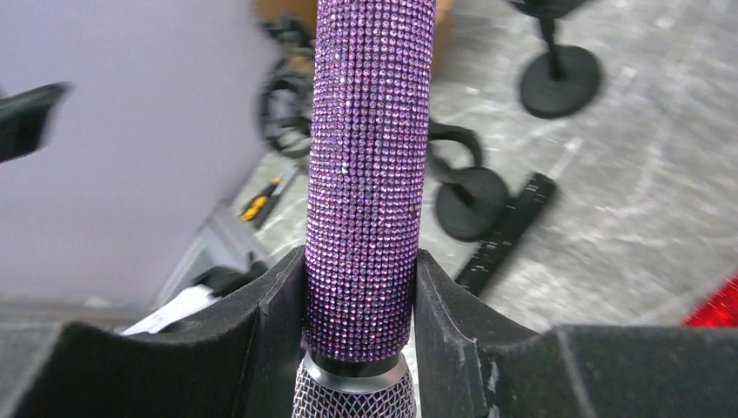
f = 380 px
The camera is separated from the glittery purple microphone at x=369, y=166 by 11.5 centimeters.
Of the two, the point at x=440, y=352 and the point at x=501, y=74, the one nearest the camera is the point at x=440, y=352.
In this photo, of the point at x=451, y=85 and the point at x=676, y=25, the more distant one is the point at x=451, y=85.
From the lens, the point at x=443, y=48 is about 64.3 centimeters away.
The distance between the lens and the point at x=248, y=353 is 7.7 centimeters.
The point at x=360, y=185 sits 11.5 centimeters from the camera.
